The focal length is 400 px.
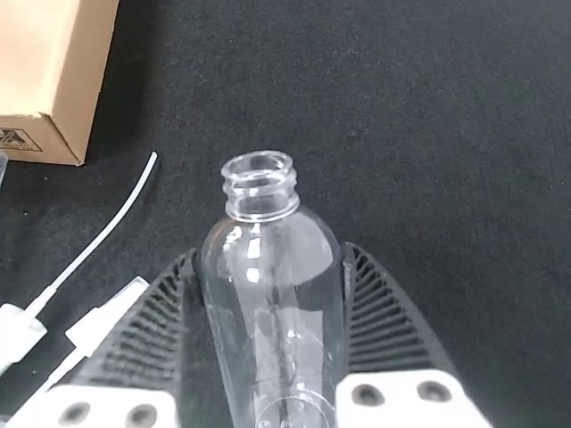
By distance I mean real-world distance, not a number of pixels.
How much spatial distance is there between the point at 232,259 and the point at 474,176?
0.20 meters

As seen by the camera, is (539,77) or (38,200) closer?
(38,200)

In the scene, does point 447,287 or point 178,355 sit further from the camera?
point 447,287

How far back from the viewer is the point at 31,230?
213 millimetres

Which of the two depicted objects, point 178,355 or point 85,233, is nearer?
point 178,355

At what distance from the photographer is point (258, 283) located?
0.11 metres

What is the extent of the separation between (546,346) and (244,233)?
0.678 ft

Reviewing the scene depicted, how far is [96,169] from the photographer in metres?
0.23

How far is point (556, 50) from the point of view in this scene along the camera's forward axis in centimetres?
30.9

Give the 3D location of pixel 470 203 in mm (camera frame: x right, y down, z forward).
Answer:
(118, -3, 252)

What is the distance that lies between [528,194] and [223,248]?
0.23 meters

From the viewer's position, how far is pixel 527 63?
0.30 m

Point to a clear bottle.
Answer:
(272, 304)

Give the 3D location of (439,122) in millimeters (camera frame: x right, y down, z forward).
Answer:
(106, -57, 271)

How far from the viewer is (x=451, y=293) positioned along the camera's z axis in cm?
23.0

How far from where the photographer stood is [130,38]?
263 millimetres

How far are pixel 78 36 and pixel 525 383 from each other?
298mm

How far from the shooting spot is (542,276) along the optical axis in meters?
0.24
